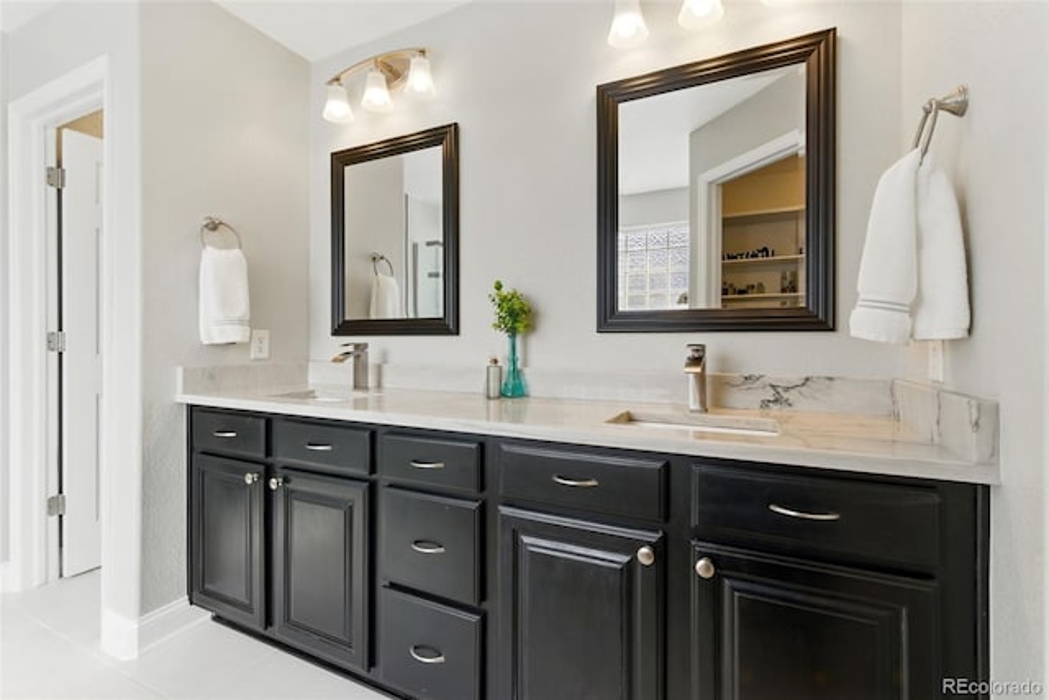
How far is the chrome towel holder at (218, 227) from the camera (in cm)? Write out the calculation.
Opposite edges: (200, 236), (240, 236)
True size ≈ 16.2 cm
Size in pixels = 240 − 200 = 40 px
Focal length ≈ 500 px
Distance from the camera = focal length × true size / size in pixels = 500 × 16.2 / 40 = 202.5 cm
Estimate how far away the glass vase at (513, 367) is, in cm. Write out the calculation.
Opposite edges: (514, 333), (514, 398)
True size ≈ 24.5 cm
Size in pixels = 398 − 333 = 65 px
Distance from the camera = focal length × true size / size in pixels = 500 × 24.5 / 65 = 188.5 cm
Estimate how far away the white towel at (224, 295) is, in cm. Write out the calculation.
Opposite edges: (224, 248), (224, 344)
True size ≈ 37.6 cm
Size in pixels = 344 − 248 = 96 px
Distance from the camera = focal length × true size / size in pixels = 500 × 37.6 / 96 = 195.8 cm
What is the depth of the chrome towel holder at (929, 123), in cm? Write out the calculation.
Opposite edges: (968, 88), (912, 145)
True size ≈ 16.4 cm
Size in pixels = √((968 − 912)² + (145 − 88)²) = 80 px
Distance from the camera = focal length × true size / size in pixels = 500 × 16.4 / 80 = 102.5 cm
